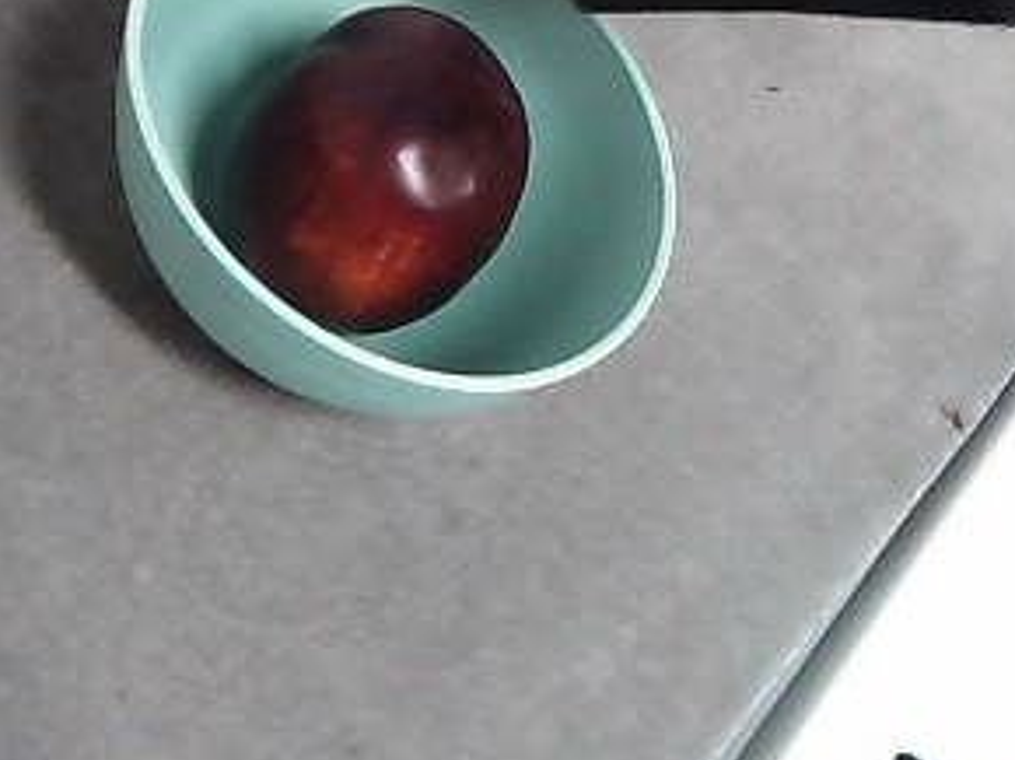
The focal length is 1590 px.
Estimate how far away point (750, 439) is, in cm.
39.9
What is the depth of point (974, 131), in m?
0.493
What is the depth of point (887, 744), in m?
0.378
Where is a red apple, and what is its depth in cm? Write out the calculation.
Pixel: (383, 162)
Endpoints: (283, 83), (486, 260)
Size in pixels = sqrt((486 - 283)**2 + (260 - 83)**2) = 269 px
Real size ~ 5.4 cm
Distance = focal length * real size / size in pixels = 1590 * 5.4 / 269 = 31.9 cm
